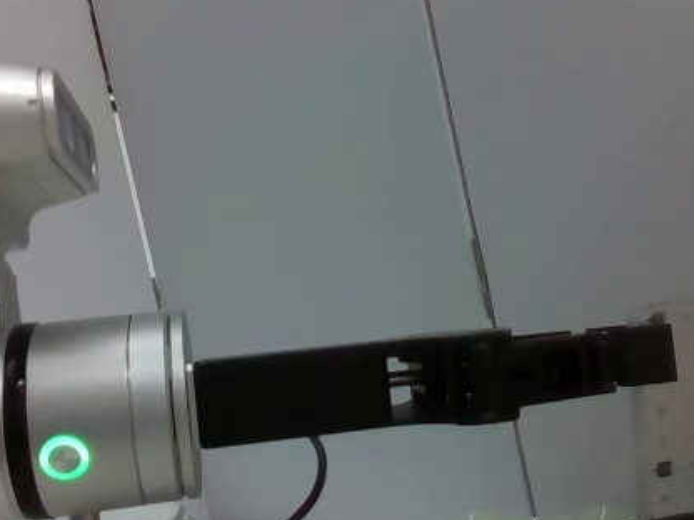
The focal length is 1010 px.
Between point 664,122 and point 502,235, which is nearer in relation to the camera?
point 664,122

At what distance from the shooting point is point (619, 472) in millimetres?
521

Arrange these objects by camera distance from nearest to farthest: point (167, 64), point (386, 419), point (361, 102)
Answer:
point (386, 419)
point (361, 102)
point (167, 64)

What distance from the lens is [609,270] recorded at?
0.50 meters

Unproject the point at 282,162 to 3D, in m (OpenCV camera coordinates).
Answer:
(-0.044, -0.068, 0.702)

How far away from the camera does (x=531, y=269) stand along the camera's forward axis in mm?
542

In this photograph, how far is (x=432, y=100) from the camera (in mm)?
577

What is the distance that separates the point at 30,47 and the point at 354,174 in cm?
34.4

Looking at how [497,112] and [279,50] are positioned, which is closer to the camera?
[497,112]

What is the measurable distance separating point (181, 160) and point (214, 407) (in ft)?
1.85

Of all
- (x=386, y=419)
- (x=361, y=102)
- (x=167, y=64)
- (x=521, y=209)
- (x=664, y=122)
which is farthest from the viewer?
(x=167, y=64)

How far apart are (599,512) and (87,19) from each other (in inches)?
23.42

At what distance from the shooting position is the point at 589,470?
537 millimetres

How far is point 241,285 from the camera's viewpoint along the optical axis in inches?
30.56

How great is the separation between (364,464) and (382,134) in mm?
232

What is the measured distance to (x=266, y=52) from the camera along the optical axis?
2.279 ft

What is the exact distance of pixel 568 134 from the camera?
50.7 centimetres

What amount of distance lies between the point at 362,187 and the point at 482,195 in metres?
0.10

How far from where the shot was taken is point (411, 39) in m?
0.58

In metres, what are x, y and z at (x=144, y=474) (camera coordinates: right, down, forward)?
(-0.052, 0.055, 0.259)

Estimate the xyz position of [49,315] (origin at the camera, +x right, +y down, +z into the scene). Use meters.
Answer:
(-0.240, 0.045, 0.828)

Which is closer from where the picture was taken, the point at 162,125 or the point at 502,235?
the point at 502,235

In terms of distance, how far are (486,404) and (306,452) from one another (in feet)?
1.62
